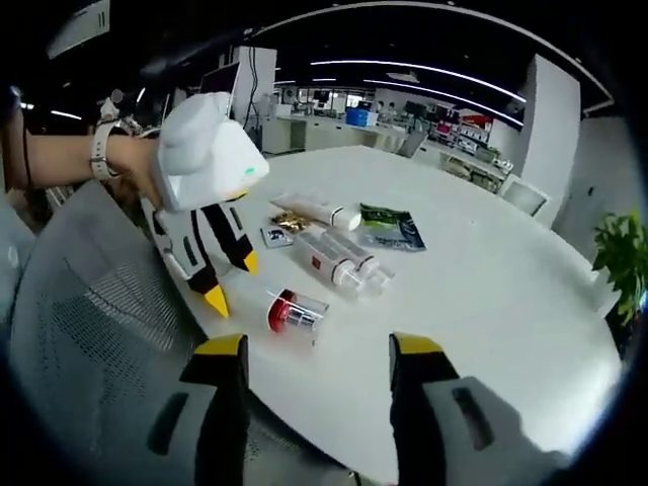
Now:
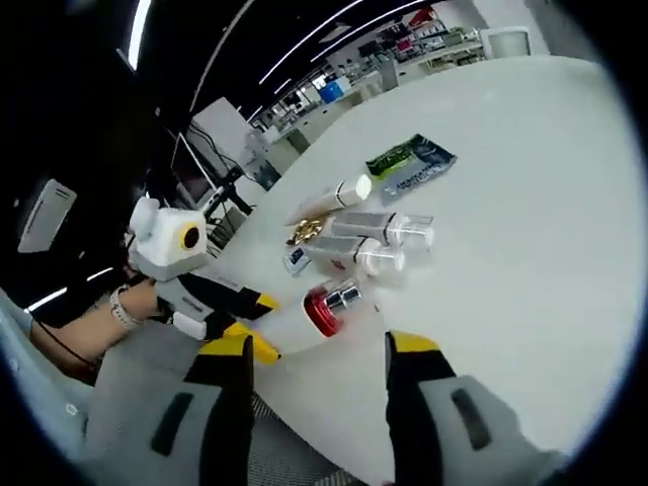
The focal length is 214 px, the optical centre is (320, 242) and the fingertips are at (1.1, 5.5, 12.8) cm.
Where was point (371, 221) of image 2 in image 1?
[354, 250]
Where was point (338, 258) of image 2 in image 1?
[321, 260]
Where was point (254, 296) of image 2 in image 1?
[246, 249]
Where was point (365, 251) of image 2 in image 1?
[343, 268]
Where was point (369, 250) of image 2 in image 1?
[346, 268]
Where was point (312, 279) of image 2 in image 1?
[285, 260]
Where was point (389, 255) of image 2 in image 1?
[357, 279]
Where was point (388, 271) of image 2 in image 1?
[349, 288]
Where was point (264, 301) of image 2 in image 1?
[248, 261]
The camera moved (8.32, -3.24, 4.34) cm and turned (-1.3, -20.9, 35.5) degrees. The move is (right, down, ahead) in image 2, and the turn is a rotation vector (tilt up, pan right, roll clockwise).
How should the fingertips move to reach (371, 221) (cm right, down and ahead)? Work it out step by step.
In image 1: (354, 250)
Lens distortion: small
With the camera's turn undone = (354, 250) rotated by (1.3, 20.9, -35.5) degrees = (434, 196)
Disparity in x = 434 - 371 = 63 px
Pixels from centre = 434 - 320 = 114 px
Depth = (focal length * move right - pixels from centre * move ahead) / disparity = (214 * 8.32 - 114 * 4.34) / 63 = (1780.48 - 494.76) / 63 = 1285.72 / 63 = 20.4 cm
Right of the camera = (x - centre x) * depth / focal length = (371 - 320) * 20.4 / 214 = 4.9 cm
Down from the camera = (y - centre y) * depth / focal length = (221 - 242) * 20.4 / 214 = -2.0 cm
Offset = (right, down, depth) - fingertips = (4.9, -2.0, 20.4) - (1.1, 5.5, 12.8) = (3.8, -7.5, 7.6) cm
Between the fingers? no
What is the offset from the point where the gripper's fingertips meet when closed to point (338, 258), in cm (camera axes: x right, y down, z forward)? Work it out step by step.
In image 1: (321, 260)
Lens distortion: small
With the camera's turn undone = (321, 260) rotated by (1.3, 20.9, -35.5) degrees = (407, 227)
Disparity in x = 407 - 338 = 69 px
Pixels from centre = 407 - 320 = 87 px
Depth = (focal length * move right - pixels from centre * move ahead) / disparity = (214 * 8.32 - 87 * 4.34) / 69 = (1780.48 - 377.58) / 69 = 1402.9 / 69 = 20.3 cm
Right of the camera = (x - centre x) * depth / focal length = (338 - 320) * 20.3 / 214 = 1.7 cm
Down from the camera = (y - centre y) * depth / focal length = (258 - 242) * 20.3 / 214 = 1.5 cm
Offset = (right, down, depth) - fingertips = (1.7, 1.5, 20.3) - (1.1, 5.5, 12.8) = (0.6, -4.0, 7.5) cm
Between the fingers? no
